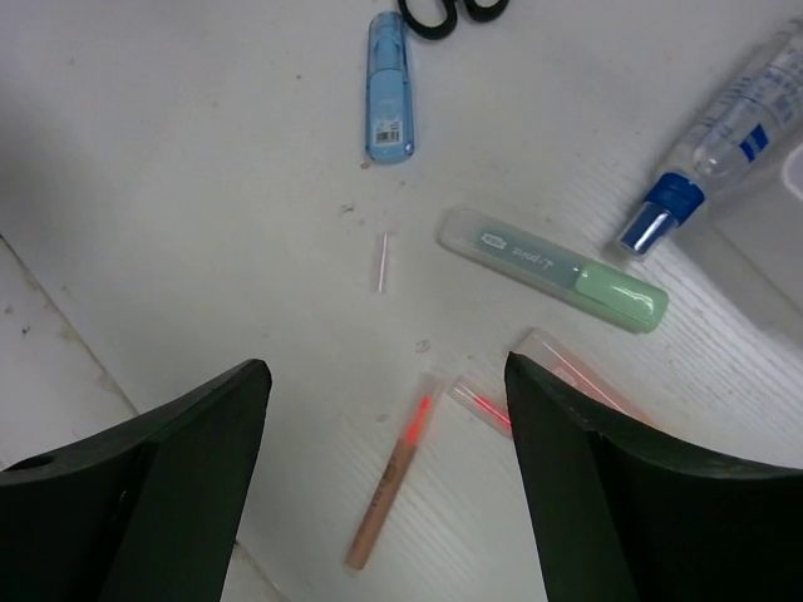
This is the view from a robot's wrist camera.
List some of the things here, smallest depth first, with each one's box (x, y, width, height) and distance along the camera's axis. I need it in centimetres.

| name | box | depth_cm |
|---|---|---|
| clear plastic container | [710, 133, 93, 202] | 20.5 |
| clear plastic bottle | [620, 15, 183, 243] | 21.8 |
| small clear tube | [448, 375, 64, 63] | 26.1 |
| blue correction pen | [365, 11, 49, 153] | 26.7 |
| brown tube | [345, 438, 73, 133] | 26.9 |
| small clear tube | [371, 231, 19, 62] | 27.8 |

